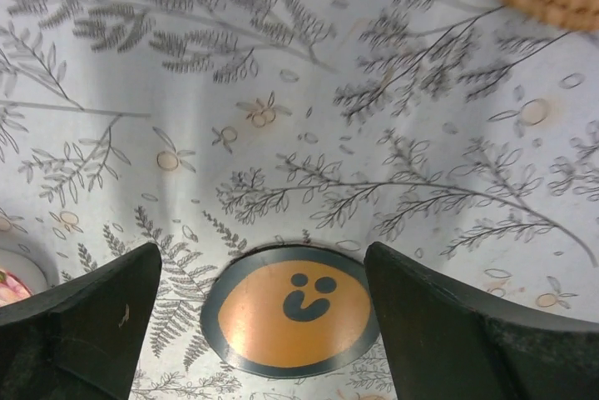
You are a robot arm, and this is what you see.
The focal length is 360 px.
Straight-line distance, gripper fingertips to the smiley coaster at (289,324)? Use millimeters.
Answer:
51
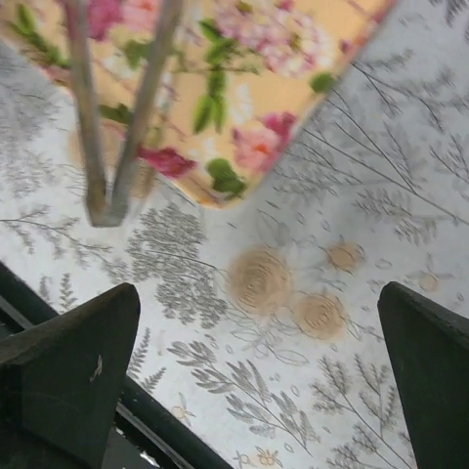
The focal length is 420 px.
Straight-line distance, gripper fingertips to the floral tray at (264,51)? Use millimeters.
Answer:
162
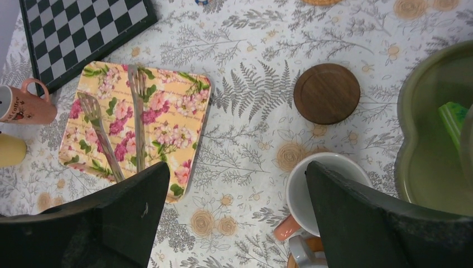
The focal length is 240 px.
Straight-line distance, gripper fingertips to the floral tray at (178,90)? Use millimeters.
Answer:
309
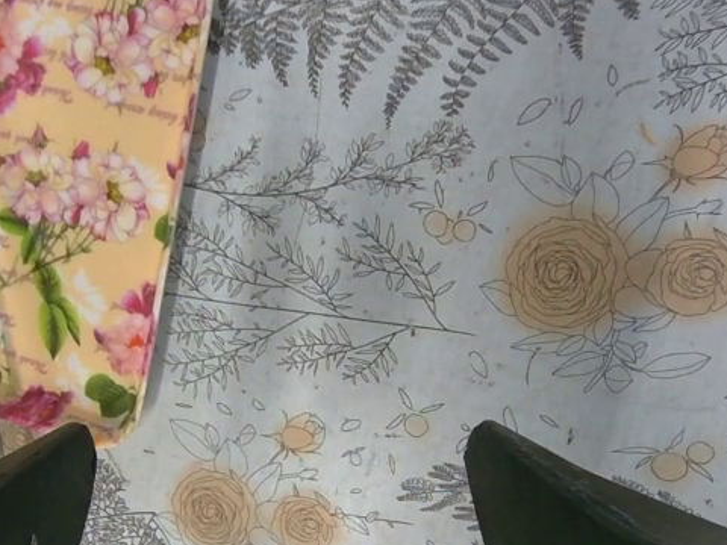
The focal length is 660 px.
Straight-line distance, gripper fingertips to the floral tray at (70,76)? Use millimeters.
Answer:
202
